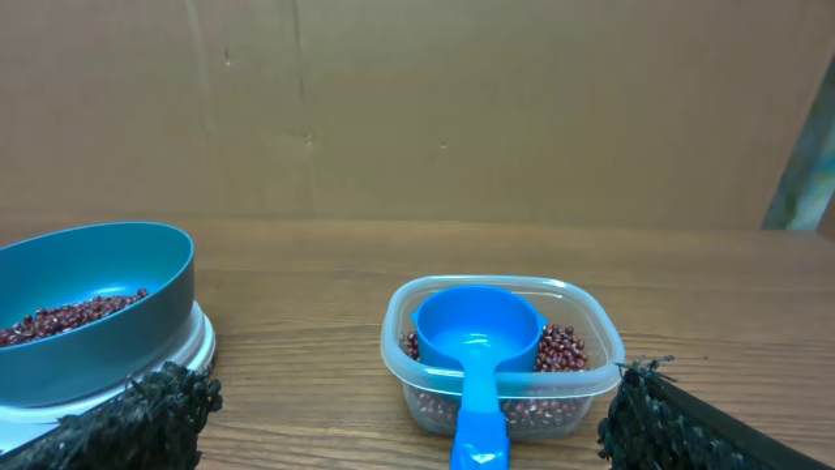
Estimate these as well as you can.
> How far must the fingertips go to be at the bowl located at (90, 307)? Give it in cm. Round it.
Around 37 centimeters, I'd say.
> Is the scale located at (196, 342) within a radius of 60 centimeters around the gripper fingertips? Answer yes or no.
Yes
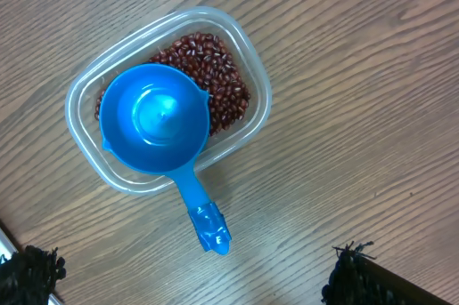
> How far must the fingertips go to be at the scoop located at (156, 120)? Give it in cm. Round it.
Around 19 centimeters, I'd say.
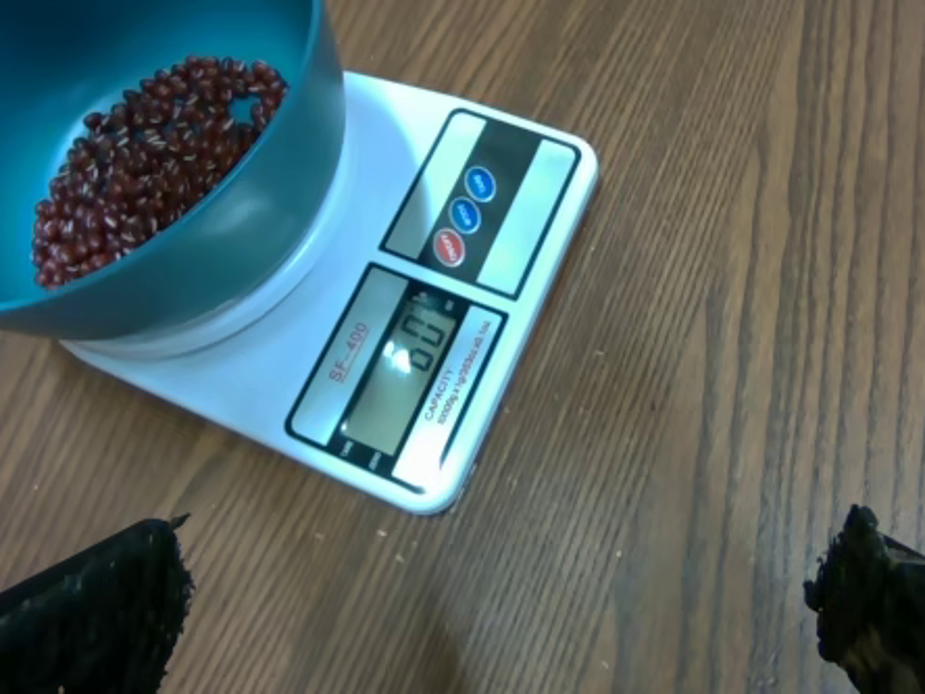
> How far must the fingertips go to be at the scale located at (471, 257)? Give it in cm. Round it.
Around 16 centimeters, I'd say.
